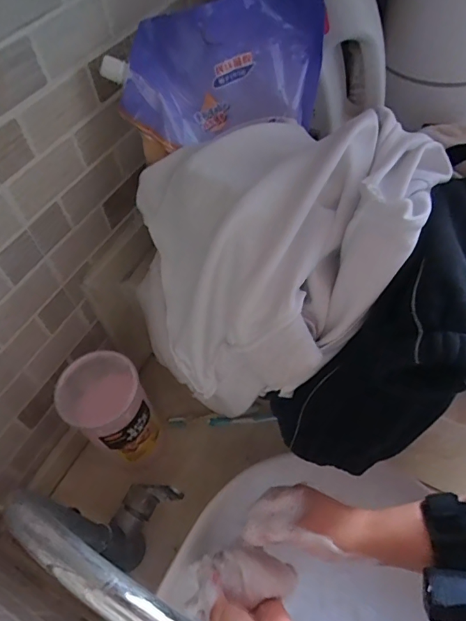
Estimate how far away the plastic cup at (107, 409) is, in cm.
61.6
